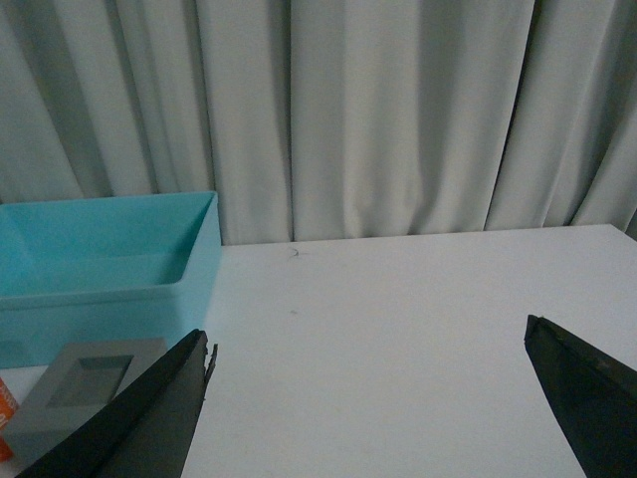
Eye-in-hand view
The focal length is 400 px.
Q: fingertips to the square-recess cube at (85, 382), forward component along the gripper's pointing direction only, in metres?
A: 0.156 m ahead.
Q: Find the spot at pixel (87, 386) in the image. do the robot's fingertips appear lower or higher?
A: In the image, the robot's fingertips appear higher than the spot at pixel (87, 386).
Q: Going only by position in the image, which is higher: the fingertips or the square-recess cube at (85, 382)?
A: The fingertips are higher in the image.
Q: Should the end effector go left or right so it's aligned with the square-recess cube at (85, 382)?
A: Left.
